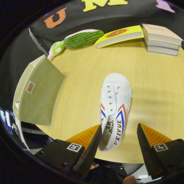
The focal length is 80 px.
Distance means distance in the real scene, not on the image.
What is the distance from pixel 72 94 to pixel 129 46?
38.2 cm

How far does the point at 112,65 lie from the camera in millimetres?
309

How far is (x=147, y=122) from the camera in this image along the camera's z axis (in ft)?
0.54

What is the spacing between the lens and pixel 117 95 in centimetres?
19.1

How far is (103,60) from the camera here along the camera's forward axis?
34.8 cm

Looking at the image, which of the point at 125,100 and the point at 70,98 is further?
the point at 70,98

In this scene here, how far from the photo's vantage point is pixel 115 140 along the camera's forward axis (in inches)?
5.91

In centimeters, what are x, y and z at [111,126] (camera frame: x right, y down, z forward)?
(4.0, 8.9, 16.6)

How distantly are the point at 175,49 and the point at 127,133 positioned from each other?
0.46 m

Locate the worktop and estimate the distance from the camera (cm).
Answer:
(163,89), 17.8 cm

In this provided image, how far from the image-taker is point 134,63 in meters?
0.27

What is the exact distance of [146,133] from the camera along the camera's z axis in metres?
0.09

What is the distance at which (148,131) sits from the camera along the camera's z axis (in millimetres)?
88

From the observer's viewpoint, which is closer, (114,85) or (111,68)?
(114,85)

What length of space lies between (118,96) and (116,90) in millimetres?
19

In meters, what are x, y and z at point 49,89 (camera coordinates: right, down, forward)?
(-0.189, -0.012, 0.325)

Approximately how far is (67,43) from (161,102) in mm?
638

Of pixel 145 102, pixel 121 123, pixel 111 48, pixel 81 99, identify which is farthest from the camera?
pixel 111 48
